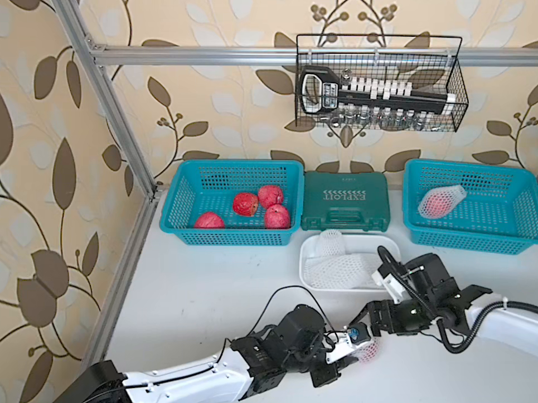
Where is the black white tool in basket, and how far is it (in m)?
(354, 99), 0.859 m
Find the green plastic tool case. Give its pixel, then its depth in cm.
(331, 200), 114.0 cm
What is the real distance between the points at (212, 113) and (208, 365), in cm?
72.3
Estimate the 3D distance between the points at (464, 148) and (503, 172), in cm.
12.5
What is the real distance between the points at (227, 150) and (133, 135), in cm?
25.5
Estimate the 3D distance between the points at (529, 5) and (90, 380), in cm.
102.6
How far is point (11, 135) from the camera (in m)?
0.734
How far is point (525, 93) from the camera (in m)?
1.023
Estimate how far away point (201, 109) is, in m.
1.064
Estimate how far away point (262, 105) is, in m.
1.046
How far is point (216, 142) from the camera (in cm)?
114.6
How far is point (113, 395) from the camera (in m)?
0.475
